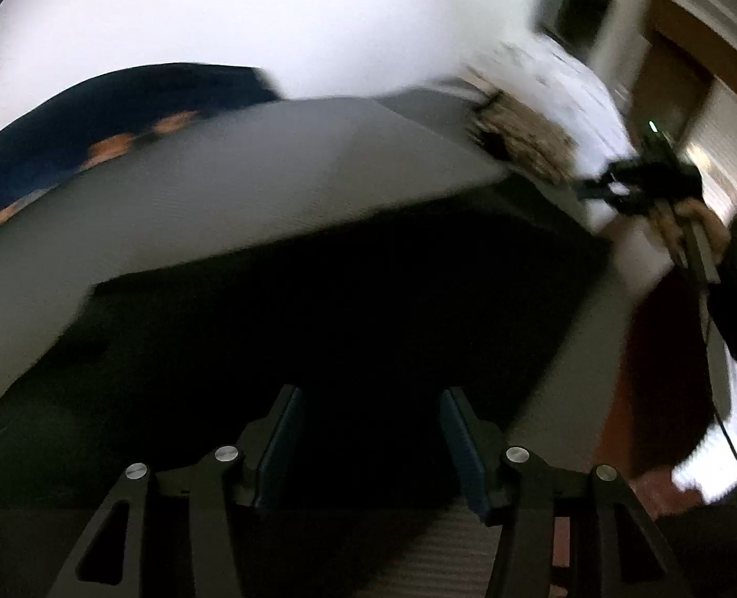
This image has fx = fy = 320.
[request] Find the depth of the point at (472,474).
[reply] Approximately 7.4 centimetres
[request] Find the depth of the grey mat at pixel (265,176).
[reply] Approximately 29.9 centimetres
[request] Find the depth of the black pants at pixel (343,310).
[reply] Approximately 20.5 centimetres
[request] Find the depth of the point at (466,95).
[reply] Approximately 66.2 centimetres
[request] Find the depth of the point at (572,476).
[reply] Approximately 6.4 centimetres
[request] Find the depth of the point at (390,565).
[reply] Approximately 11.5 centimetres
